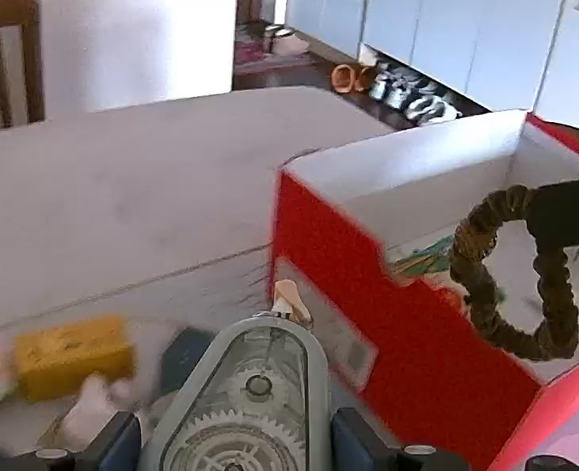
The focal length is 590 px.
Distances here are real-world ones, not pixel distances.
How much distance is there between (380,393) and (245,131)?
0.373 m

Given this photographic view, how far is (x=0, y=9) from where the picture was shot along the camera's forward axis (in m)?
1.004

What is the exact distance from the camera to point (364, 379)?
35.7cm

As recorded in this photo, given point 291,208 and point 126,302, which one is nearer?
point 291,208

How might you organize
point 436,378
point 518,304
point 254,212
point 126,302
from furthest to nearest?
point 254,212 > point 518,304 > point 126,302 > point 436,378

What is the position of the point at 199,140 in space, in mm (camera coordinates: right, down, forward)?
(-93, -99, 611)

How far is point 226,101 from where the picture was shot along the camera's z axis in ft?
2.285

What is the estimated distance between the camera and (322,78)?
2.855 m

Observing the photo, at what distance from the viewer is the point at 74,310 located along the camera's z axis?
39.8 centimetres

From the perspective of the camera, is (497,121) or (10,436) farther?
(497,121)

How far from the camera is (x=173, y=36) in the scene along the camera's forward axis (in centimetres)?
138.2

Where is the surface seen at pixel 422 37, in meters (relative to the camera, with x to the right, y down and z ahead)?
(0.589, -0.866, 2.459)

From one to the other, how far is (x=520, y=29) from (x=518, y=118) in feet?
5.934

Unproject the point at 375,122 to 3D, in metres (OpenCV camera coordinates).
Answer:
(0.102, -0.134, 0.695)

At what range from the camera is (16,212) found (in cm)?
48.0

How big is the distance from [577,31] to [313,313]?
6.348ft

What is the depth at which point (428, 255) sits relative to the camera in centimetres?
41.0

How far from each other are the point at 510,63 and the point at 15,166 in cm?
204.4

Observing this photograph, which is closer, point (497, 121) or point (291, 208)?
point (291, 208)

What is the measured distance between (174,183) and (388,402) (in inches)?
11.80

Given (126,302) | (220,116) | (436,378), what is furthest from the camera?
(220,116)

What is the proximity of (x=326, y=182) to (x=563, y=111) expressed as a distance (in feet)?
6.320

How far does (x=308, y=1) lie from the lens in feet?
9.818
